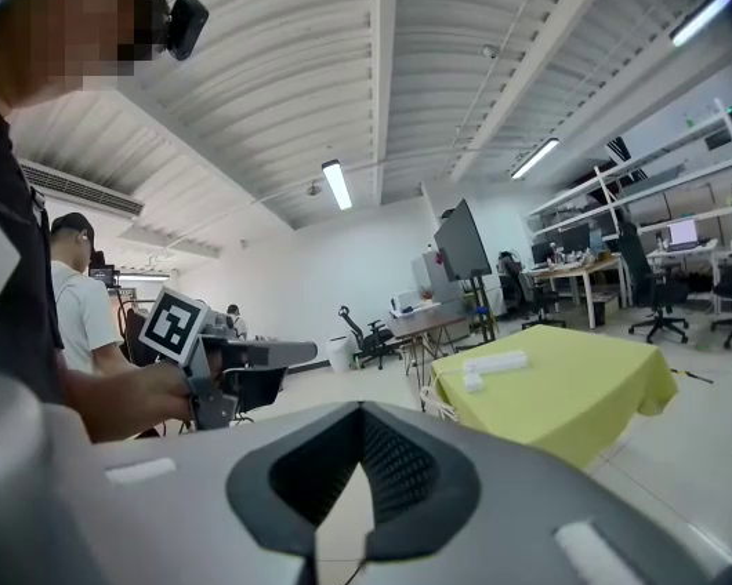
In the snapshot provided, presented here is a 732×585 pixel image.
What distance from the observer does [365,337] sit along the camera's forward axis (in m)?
3.306

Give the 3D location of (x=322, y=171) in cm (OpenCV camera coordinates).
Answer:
(-57.4, -161.4, 252.8)

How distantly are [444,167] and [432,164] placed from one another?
0.923 ft

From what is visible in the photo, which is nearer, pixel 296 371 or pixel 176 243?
pixel 176 243

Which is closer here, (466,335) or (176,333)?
(176,333)

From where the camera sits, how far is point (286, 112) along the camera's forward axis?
145.4cm

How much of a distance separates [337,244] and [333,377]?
229.0cm

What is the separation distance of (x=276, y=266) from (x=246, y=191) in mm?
1791

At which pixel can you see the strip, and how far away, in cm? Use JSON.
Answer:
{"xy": [495, 362], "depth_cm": 60.5}

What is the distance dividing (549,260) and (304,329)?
4.209 m

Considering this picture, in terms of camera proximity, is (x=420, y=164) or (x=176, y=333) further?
(x=420, y=164)

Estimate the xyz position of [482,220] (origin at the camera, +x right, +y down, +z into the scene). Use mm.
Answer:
(2191, -1374, 3520)

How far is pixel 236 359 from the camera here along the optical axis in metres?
0.201

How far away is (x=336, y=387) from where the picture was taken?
2.665 metres

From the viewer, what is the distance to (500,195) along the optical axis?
3.564m

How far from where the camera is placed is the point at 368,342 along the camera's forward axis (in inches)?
124.87

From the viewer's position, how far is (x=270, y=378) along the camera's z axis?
229 mm

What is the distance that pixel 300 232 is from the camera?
3756mm
